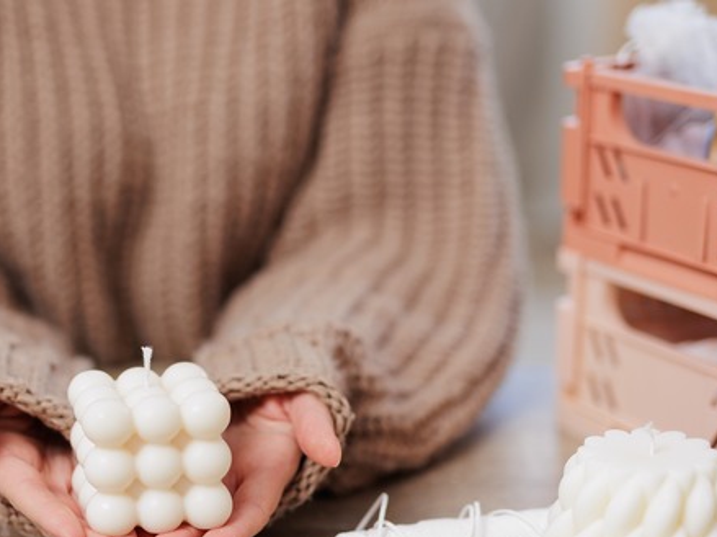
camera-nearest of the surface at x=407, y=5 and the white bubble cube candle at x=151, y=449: The white bubble cube candle at x=151, y=449.
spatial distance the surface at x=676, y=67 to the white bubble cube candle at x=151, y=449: 30.4 cm.
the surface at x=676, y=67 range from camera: 89.8 cm.
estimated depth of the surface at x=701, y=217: 85.0 cm.
